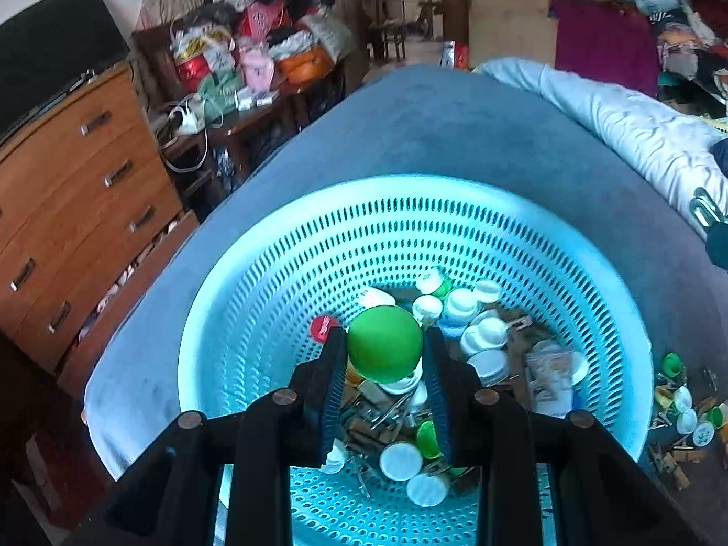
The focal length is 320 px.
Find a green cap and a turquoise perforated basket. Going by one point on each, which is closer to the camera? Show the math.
Green cap: pixel (385, 351), depth ≈ 11.2 cm
Turquoise perforated basket: pixel (287, 259), depth ≈ 29.4 cm
Compare the depths: 11.2 < 29.4
Closer to the camera: green cap
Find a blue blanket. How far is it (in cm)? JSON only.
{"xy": [460, 124], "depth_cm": 68.8}
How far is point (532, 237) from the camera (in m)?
0.295
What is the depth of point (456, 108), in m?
0.760
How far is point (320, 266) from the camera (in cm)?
32.6
